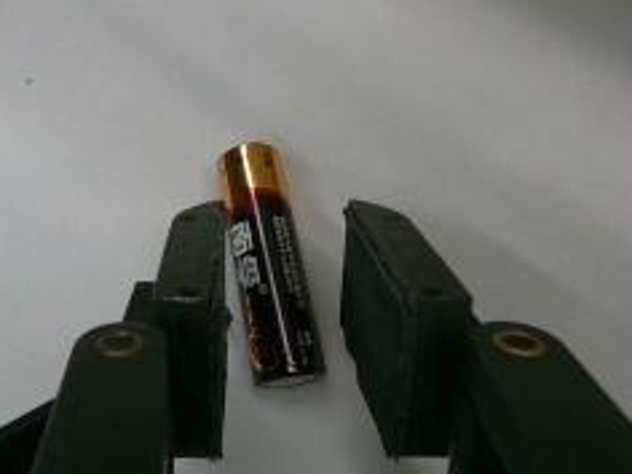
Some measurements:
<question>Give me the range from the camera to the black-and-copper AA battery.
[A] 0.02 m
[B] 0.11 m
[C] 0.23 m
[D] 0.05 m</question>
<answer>[B] 0.11 m</answer>
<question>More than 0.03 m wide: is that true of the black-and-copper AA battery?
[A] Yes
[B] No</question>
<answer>[B] No</answer>
